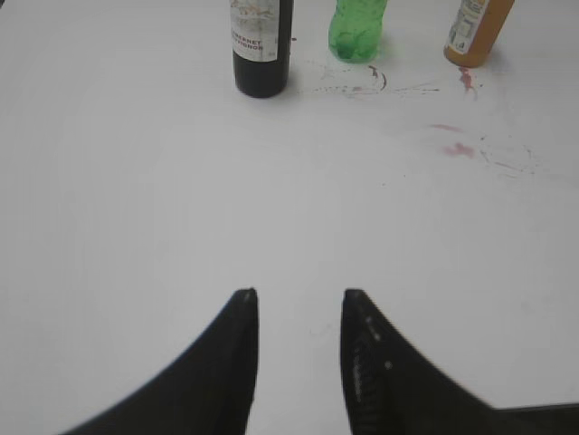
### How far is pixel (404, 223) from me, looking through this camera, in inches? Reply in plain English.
Relative to the camera, pixel (404, 223) sits at a depth of 16.0 inches.

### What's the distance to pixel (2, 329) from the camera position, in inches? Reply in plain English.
The z-distance from the camera to pixel (2, 329) is 12.7 inches.

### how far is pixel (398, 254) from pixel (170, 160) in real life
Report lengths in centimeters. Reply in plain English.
A string stretched from pixel (170, 160) to pixel (398, 254) would measure 23.4 centimeters.

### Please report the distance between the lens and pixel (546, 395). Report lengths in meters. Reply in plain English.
Pixel (546, 395) has a depth from the camera of 0.318 meters.

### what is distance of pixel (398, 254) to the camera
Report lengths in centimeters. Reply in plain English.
The distance from the camera to pixel (398, 254) is 38.5 centimeters.

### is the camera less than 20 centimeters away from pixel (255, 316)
Yep.

